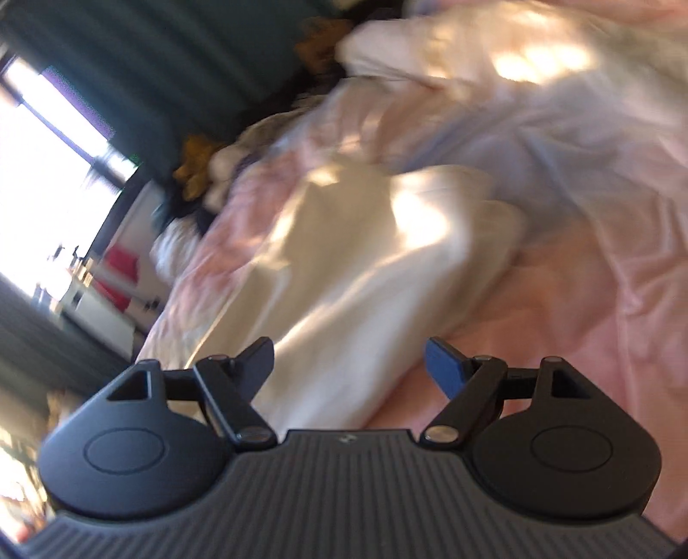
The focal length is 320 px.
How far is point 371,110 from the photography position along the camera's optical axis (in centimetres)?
46.0

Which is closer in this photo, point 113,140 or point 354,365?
point 354,365

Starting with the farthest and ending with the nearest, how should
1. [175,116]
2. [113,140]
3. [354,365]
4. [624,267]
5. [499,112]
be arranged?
[175,116] > [113,140] > [499,112] > [354,365] > [624,267]

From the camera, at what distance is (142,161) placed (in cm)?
119.1

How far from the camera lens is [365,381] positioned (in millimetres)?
208

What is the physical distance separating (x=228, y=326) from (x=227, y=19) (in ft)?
5.56

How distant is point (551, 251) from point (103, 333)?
1.24m

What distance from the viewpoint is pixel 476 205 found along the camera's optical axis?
0.675 ft

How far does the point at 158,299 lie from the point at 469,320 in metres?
1.48

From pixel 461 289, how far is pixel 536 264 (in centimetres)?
6.1

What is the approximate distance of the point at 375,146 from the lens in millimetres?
405

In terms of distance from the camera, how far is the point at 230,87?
1368mm

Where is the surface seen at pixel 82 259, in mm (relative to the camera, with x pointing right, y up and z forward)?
(-1162, 28, 1029)

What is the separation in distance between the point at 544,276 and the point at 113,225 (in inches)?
73.17

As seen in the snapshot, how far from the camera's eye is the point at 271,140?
108.5cm

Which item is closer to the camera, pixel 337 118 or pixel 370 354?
pixel 370 354

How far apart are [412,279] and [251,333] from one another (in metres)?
0.19

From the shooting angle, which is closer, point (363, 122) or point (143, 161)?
point (363, 122)

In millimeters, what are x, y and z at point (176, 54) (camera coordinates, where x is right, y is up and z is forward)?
(-859, 1052, 1156)

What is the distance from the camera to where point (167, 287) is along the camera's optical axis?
1.46m

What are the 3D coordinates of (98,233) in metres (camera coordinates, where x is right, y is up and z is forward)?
(-1.377, 0.179, 1.347)

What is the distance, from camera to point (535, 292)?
0.19 meters

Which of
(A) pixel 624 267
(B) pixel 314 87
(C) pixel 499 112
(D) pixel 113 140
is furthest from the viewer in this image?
(B) pixel 314 87
